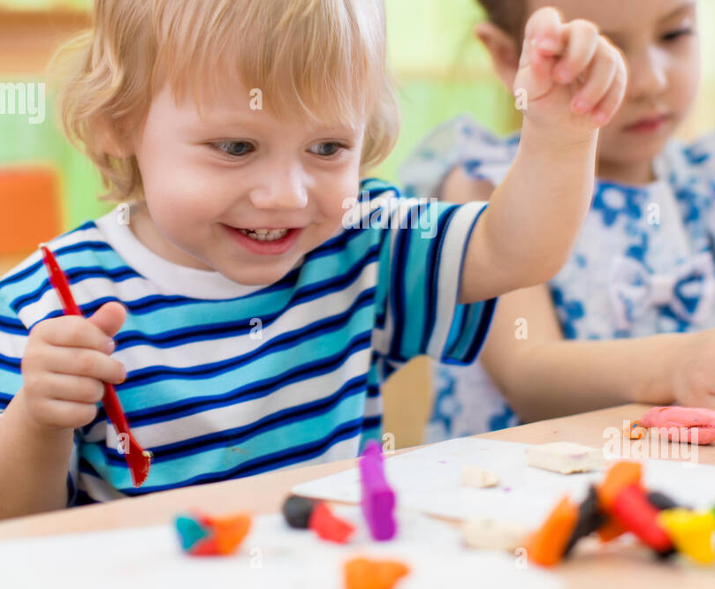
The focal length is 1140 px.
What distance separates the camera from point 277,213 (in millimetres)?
750

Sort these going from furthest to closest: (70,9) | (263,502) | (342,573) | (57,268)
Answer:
(70,9), (57,268), (263,502), (342,573)

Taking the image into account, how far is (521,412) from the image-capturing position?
0.99 m

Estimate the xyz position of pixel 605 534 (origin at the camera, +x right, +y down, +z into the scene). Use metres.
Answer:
(0.10, 0.10, 0.46)

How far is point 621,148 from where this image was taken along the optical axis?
3.62 ft

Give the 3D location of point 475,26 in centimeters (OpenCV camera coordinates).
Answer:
(12, -28, 116)

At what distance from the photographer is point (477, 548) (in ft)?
1.53

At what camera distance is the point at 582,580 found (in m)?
0.43

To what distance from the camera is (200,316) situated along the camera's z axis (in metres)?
0.83

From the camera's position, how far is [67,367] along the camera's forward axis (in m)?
0.62

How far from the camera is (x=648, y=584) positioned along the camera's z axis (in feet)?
1.39

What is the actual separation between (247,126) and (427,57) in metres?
1.94

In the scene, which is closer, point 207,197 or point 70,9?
point 207,197

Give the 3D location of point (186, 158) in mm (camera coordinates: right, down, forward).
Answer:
(-113, -90, 752)

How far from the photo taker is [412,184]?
112cm

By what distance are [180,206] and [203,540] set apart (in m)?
0.35

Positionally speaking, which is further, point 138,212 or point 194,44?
point 138,212

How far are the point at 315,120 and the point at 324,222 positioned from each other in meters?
0.08

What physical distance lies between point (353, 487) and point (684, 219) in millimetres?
724

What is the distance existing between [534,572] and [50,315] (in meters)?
0.44

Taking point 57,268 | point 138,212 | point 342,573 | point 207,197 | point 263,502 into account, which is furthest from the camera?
point 138,212

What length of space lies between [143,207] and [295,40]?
0.23 metres

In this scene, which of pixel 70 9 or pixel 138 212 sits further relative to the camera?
pixel 70 9
